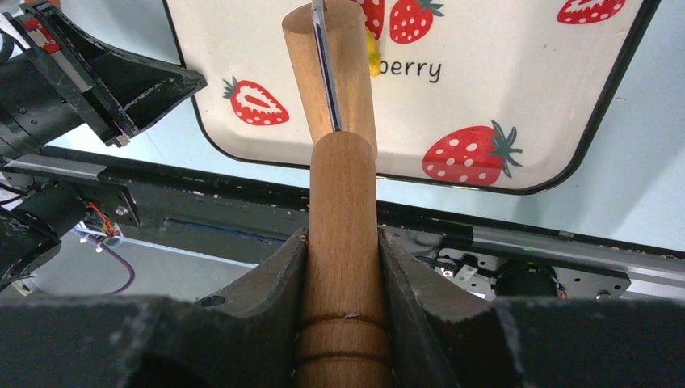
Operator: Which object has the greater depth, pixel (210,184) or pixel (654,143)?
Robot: Pixel (210,184).
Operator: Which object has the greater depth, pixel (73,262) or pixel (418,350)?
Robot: Pixel (73,262).
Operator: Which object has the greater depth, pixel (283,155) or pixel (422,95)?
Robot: Pixel (283,155).
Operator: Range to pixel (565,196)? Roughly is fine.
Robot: 33 centimeters.
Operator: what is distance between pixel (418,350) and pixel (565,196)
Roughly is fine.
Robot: 32 centimeters.
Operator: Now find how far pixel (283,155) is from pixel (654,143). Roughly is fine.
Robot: 33 centimeters.
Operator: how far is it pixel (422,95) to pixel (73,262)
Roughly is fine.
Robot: 70 centimeters.
